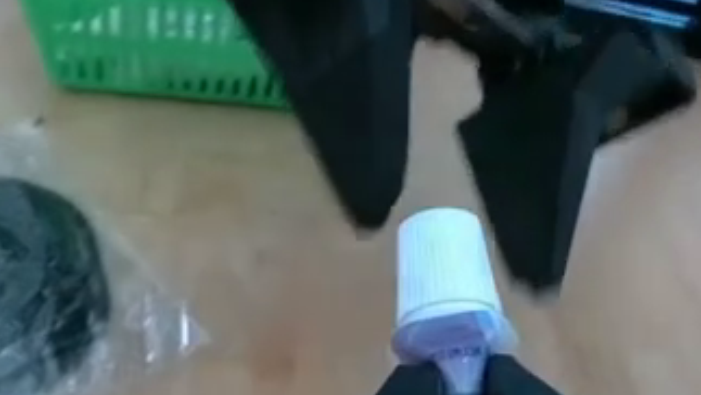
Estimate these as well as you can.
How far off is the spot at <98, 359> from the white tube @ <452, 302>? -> 0.138 m
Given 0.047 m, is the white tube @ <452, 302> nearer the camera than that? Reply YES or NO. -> NO
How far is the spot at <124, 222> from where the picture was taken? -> 0.257 m
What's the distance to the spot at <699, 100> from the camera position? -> 0.442 m
